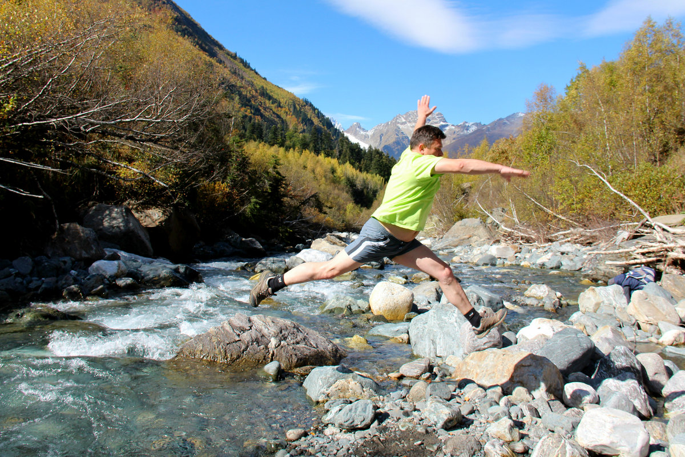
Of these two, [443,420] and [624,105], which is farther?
[624,105]

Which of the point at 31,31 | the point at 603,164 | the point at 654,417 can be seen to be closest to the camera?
the point at 654,417

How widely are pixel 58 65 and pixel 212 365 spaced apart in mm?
12323

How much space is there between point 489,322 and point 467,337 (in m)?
1.23

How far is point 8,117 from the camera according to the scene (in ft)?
33.8

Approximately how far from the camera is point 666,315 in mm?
7184

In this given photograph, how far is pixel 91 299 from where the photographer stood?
9.38 m

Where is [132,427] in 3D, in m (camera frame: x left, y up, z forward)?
(1.92, -1.83, 3.81)

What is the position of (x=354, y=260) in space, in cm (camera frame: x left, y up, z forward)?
(-12, -32, 415)

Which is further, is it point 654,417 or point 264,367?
point 264,367

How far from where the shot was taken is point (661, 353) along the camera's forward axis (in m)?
6.05

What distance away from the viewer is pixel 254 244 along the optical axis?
22016mm

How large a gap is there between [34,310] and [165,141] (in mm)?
12181

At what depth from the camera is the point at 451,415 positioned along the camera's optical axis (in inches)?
150

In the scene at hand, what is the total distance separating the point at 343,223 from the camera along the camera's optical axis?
4453 cm

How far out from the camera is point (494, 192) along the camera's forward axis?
31547 millimetres

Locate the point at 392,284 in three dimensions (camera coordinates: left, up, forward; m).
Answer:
(-1.10, -1.24, 9.18)

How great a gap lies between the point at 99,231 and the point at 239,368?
10944 mm

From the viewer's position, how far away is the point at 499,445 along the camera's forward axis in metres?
3.39

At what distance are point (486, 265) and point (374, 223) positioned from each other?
1561cm

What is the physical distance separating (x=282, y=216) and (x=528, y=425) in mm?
25032

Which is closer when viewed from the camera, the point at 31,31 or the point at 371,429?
the point at 371,429

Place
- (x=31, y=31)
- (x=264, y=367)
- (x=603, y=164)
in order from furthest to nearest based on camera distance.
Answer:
(x=603, y=164) → (x=31, y=31) → (x=264, y=367)
